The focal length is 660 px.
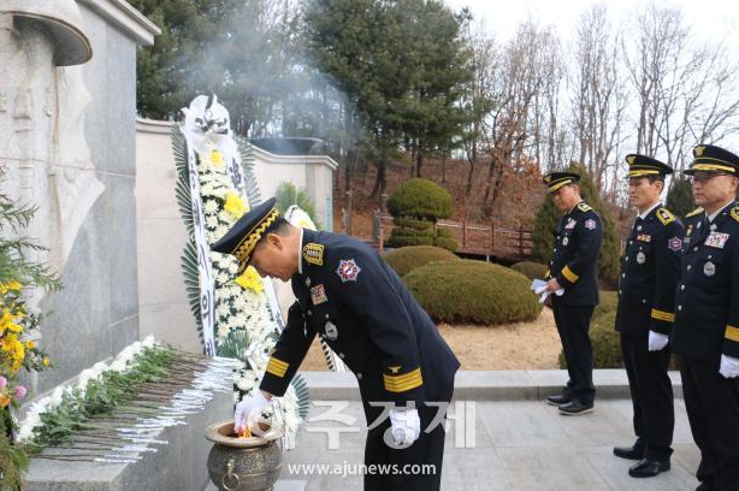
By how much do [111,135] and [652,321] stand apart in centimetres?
350

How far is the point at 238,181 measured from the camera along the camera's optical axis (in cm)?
550

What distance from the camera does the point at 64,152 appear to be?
3.18 m

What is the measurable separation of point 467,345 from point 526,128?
2335cm

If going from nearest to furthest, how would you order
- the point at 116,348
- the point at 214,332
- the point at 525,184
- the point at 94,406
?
the point at 94,406
the point at 116,348
the point at 214,332
the point at 525,184

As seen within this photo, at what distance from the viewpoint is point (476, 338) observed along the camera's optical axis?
8.91 m

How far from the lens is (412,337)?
2.48m

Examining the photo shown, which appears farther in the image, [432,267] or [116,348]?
[432,267]

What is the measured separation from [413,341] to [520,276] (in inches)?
310

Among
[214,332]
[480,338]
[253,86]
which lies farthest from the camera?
[253,86]

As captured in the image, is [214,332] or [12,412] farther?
[214,332]

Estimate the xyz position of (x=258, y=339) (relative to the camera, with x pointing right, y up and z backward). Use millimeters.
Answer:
(-763, -648, -4553)

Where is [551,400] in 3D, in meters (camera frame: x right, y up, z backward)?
(1.58, -1.34, -5.75)

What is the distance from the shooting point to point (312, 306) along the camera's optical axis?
8.79ft

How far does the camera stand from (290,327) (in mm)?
3025

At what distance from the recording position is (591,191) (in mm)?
16159

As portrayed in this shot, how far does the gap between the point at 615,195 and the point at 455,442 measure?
27.2 m

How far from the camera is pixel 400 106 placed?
76.2 feet

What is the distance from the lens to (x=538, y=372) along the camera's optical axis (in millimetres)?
6345

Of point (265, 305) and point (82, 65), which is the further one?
point (265, 305)

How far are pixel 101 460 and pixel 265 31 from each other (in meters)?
20.3

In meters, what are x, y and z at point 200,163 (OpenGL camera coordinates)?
(-1.32, 0.65, -5.19)

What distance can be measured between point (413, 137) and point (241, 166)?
19068 millimetres
